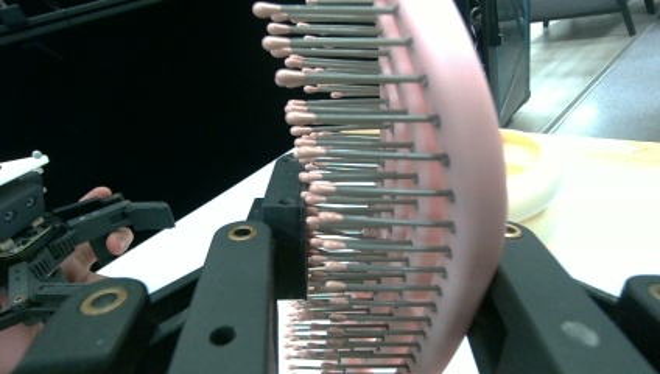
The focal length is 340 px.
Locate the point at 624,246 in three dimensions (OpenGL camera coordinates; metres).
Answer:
(0.230, -0.047, -0.261)

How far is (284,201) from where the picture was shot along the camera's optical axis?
3.25 inches

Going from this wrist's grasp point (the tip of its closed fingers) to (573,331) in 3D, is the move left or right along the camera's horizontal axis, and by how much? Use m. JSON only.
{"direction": "right", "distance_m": 0.028}

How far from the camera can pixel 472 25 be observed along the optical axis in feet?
4.510

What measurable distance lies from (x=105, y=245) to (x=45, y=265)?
0.190 feet

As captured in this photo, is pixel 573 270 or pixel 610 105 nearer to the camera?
pixel 573 270

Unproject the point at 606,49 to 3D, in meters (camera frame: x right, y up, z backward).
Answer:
(1.974, 0.980, -2.397)

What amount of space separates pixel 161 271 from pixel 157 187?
0.783 m

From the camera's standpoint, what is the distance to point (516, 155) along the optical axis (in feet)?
0.882

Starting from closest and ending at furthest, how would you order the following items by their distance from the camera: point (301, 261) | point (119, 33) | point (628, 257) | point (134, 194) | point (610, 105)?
point (301, 261), point (628, 257), point (119, 33), point (134, 194), point (610, 105)

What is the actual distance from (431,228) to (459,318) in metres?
0.021

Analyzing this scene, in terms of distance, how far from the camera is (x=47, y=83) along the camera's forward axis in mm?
867

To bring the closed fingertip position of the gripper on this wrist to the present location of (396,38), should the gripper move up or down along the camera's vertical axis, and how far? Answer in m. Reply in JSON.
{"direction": "up", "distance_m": 0.034}

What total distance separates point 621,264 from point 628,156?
18.9 centimetres

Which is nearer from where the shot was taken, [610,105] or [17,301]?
[17,301]

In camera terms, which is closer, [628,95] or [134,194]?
[134,194]

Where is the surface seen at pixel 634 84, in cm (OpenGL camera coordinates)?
(169.7, 56.5, -187.3)

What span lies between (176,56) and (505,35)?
1.411 m

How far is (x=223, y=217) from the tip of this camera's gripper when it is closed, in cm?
40.4

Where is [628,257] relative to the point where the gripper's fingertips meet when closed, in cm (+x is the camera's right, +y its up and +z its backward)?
(21.6, -4.7, -14.1)

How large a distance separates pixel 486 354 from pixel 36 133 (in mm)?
1157

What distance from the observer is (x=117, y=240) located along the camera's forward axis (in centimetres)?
30.1

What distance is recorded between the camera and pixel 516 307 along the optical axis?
0.187ft

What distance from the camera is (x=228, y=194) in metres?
0.542

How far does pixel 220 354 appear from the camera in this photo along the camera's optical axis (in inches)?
1.84

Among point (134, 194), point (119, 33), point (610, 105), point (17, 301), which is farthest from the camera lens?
point (610, 105)

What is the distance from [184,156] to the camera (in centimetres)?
113.1
